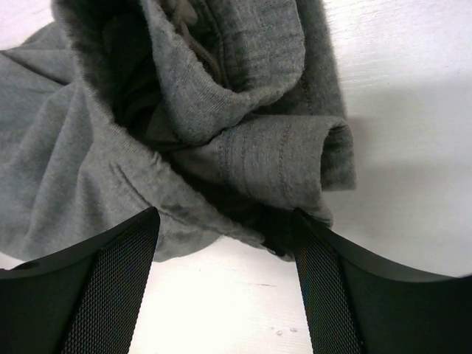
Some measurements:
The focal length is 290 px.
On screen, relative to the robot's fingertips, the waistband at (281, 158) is higher.
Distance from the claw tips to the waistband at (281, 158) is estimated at 43 mm.
